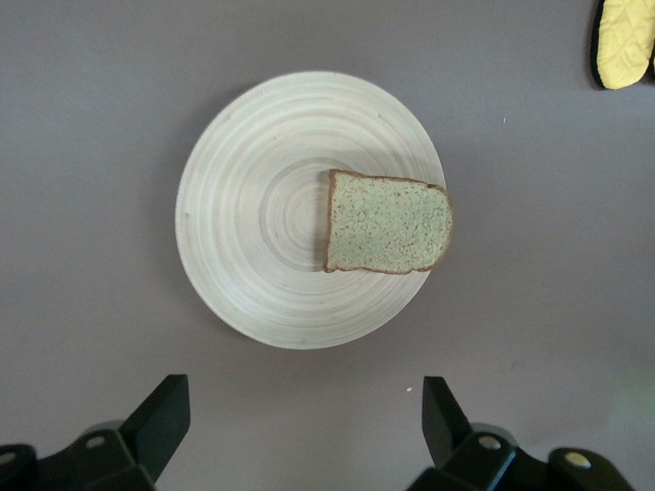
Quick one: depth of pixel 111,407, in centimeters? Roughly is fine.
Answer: 46 centimeters
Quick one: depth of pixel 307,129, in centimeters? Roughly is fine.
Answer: 43 centimeters
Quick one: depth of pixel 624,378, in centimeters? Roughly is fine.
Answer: 72 centimeters
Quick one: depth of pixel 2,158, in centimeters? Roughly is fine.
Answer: 37 centimeters
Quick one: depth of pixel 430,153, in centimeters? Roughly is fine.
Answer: 45 centimeters
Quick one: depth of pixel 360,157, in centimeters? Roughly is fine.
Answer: 45 centimeters
